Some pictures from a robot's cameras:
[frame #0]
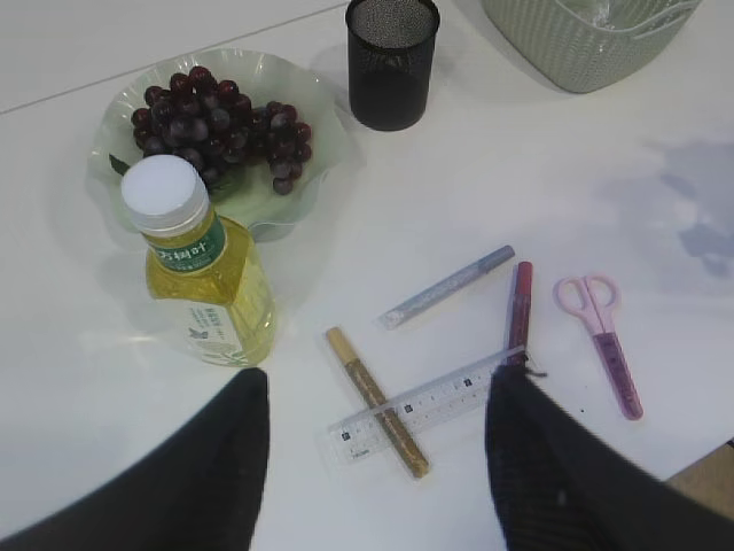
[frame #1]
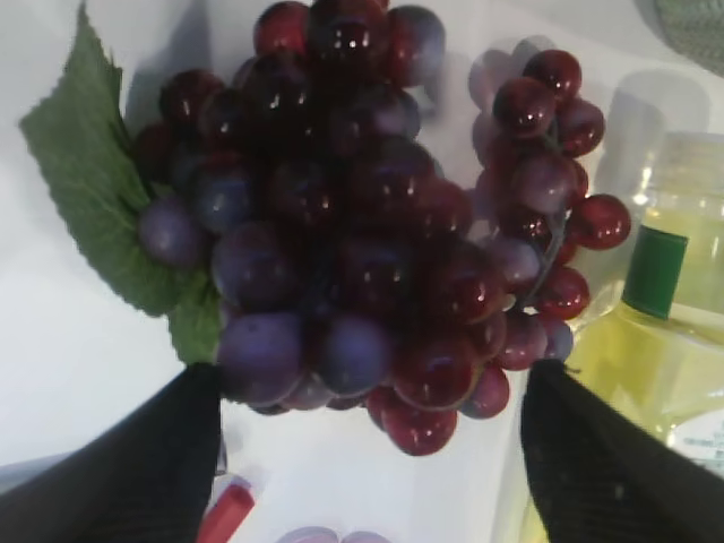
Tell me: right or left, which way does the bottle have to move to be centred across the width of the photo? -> left
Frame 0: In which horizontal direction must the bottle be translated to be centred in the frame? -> right
